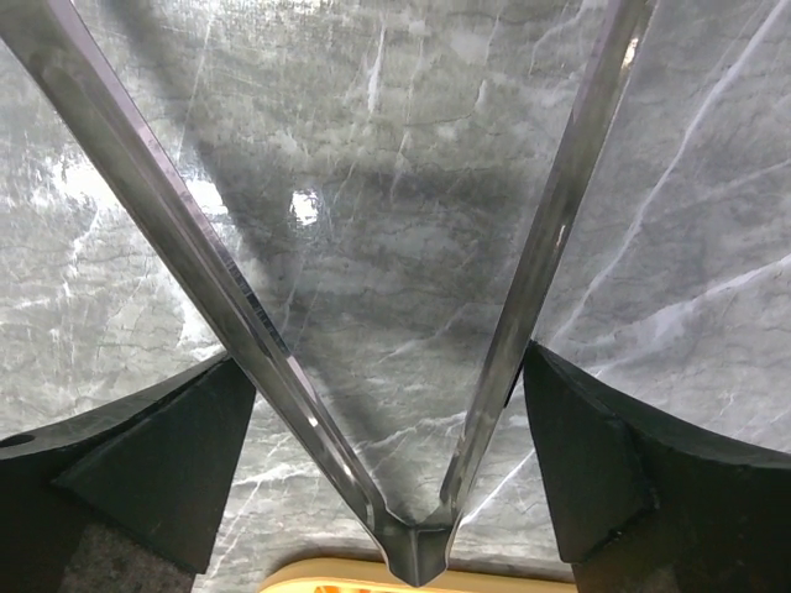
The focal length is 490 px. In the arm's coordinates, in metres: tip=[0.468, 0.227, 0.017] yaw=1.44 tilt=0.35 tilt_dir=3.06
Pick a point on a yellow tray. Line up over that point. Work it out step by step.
Yellow tray: at (323, 575)
Spot straight below the gripper: (387, 352)
Offset right in the image ≈ -0.028 m
Offset up in the image ≈ -0.107 m
Image right, in the arm's axes = (cos(yaw), sin(yaw)) = (cos(1.44), sin(1.44)) = (0.130, 0.991)
Image up, in the arm's axes = (-sin(yaw), cos(yaw)) = (-0.991, 0.130)
Move = offset right × image right + offset up × image up = -0.028 × (0.130, 0.991) + (-0.107) × (-0.991, 0.130) = (0.102, -0.042) m
Target = tip + move = (0.468, 0.227) + (0.102, -0.042) = (0.570, 0.185) m
Distance to move = √(0.102² + (-0.042)²) = 0.110 m
Lined up already (within 0.02 m)? 0.110 ≥ 0.02, so no
